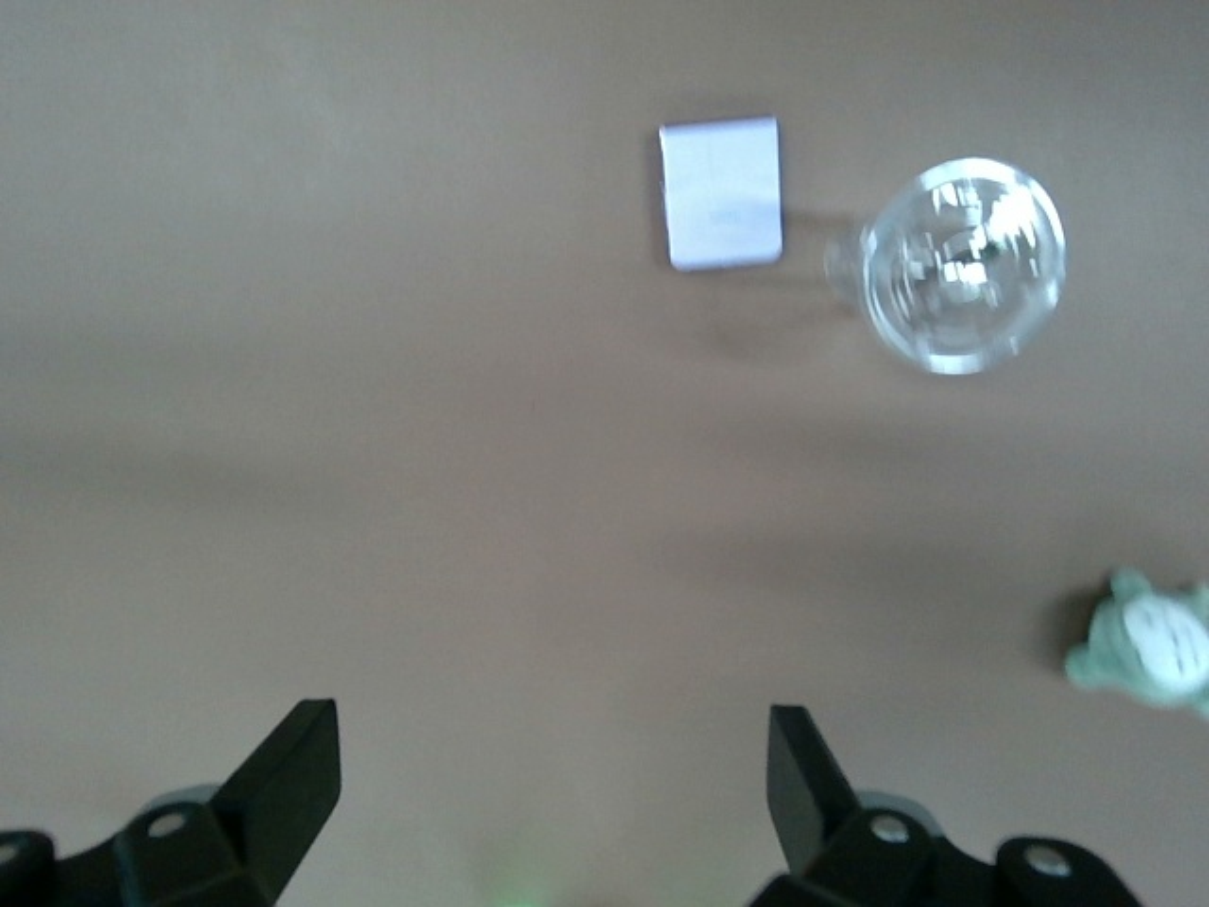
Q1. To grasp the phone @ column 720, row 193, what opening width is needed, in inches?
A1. 3 in wide.

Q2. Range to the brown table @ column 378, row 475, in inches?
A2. The camera is 21 in from the brown table @ column 378, row 475.

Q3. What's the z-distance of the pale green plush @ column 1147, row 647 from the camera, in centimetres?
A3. Estimated at 51 cm.

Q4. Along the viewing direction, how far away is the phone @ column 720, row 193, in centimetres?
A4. Approximately 47 cm.

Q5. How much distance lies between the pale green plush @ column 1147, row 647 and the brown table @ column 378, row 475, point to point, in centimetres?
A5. 56 cm

